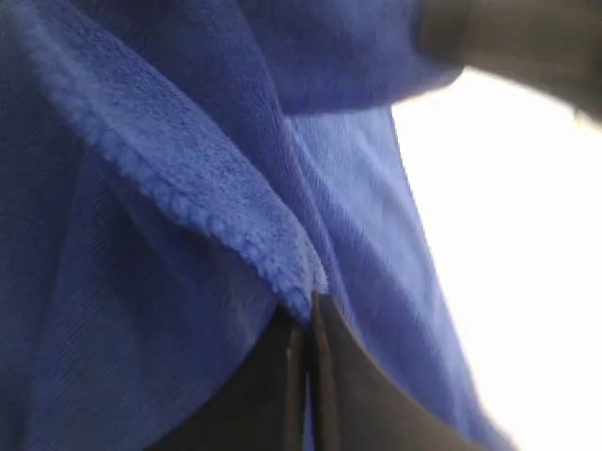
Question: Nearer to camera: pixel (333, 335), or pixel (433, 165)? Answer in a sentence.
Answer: I'd say pixel (333, 335).

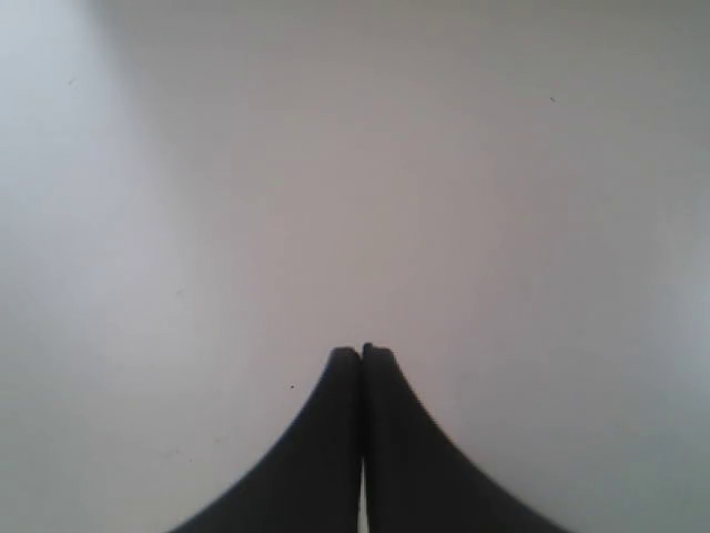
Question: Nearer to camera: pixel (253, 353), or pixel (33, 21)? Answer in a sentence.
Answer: I'd say pixel (253, 353).

